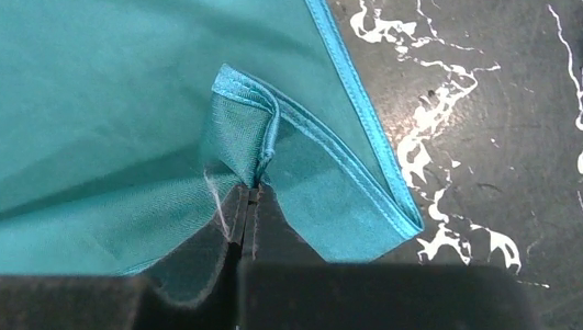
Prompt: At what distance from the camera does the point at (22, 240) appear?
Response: 25.7cm

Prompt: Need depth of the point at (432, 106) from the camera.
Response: 24.3cm

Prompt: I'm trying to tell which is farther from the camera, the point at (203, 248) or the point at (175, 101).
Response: The point at (175, 101)

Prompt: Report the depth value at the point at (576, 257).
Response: 27.1cm

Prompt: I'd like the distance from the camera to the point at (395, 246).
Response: 25.7cm

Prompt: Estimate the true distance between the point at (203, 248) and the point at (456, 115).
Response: 18.7cm

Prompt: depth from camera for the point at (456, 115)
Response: 24.5cm

